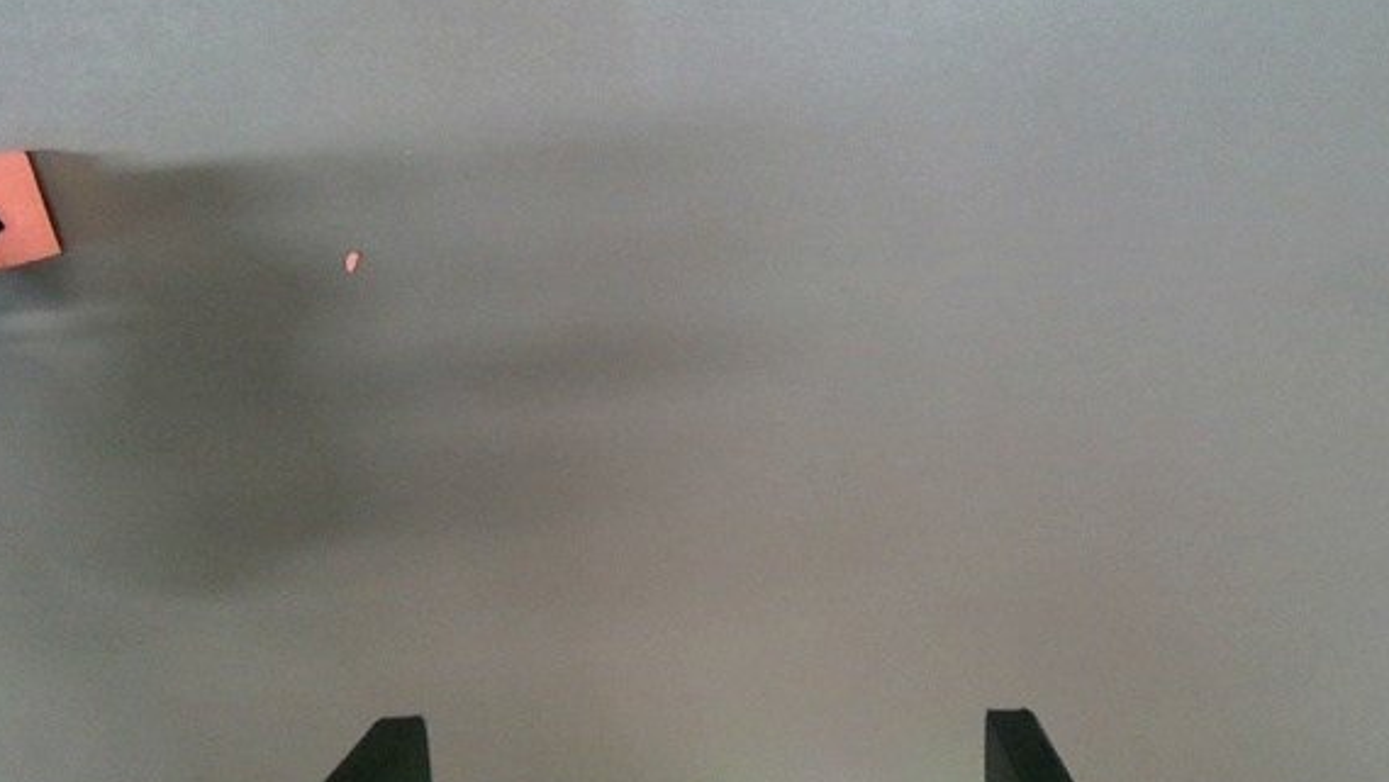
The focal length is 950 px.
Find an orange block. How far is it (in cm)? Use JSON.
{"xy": [25, 237], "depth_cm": 54.0}
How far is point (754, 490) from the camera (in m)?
0.611
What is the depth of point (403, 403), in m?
0.591
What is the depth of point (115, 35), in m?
0.514
